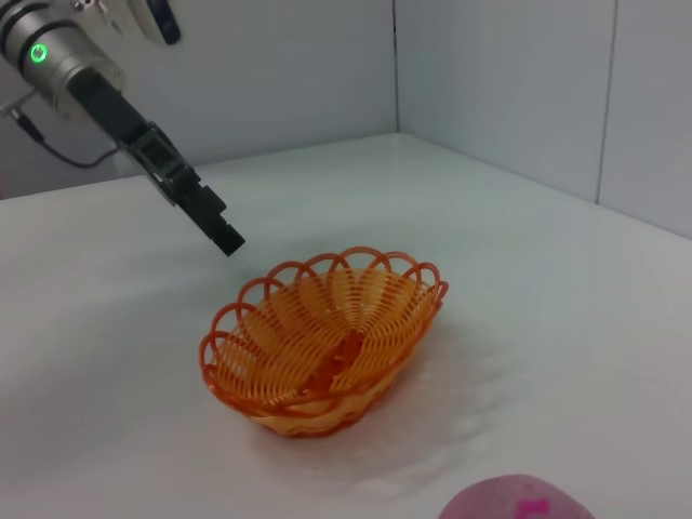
If you stretched a string from the point at [463, 301] straight to the point at [167, 399], how long would it be, in cm? 21.5
Which has the larger distance to the camera, the point at [314, 141] or the point at [463, 301]? point at [314, 141]
What is the distance between the camera and the point at [636, 368], in cm? 38.8
What is the depth value of the point at [426, 422], in cm? 35.5
Could you check if the point at [167, 399] is closer to the camera than 92 centimetres? yes
Not the pixel distance, the real one: how far is the point at [380, 498] from the point at [636, 368], in cm? 18.1
I'd like the distance from the camera to the point at [380, 498]. In cm, please. 30.6
